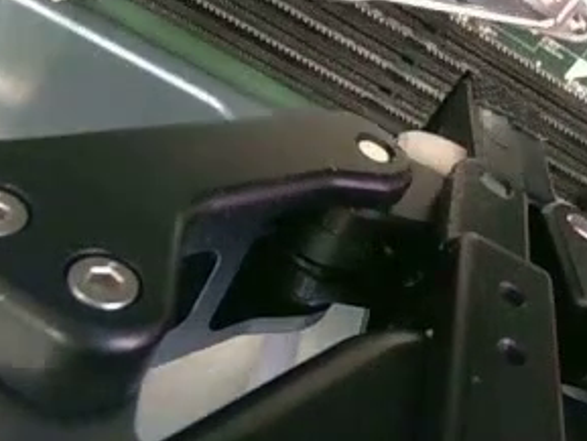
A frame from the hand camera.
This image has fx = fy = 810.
<question>Tell me whether pixel column 82, row 391 is closer to the camera than pixel column 537, row 190. Yes or no?</question>
<answer>yes</answer>
<question>Please compute the straight-line distance between pixel column 330, row 171 and pixel column 370, row 350.</question>
<answer>1.1 inches</answer>
<question>I want the one farther from the camera, pixel column 57, row 86 or pixel column 330, row 171.</question>
<answer>pixel column 57, row 86</answer>
<question>which one closer to camera, pixel column 218, row 51 or pixel column 370, row 350?</question>
<answer>pixel column 370, row 350</answer>
